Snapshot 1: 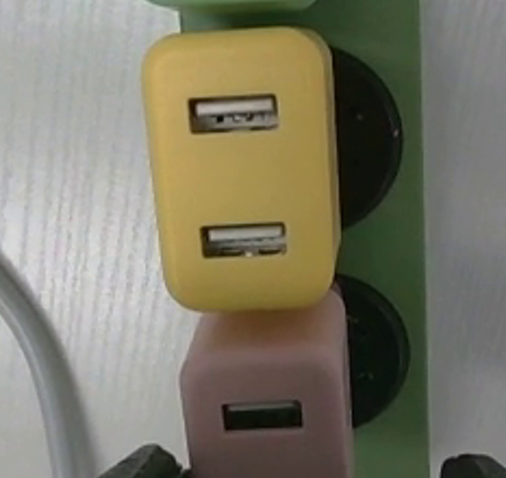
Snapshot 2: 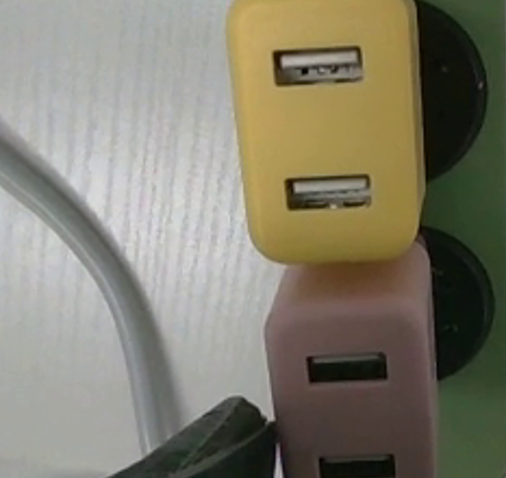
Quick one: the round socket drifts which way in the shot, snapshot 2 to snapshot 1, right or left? left
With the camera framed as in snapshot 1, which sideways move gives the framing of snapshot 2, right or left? left
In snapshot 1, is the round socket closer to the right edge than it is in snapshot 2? no
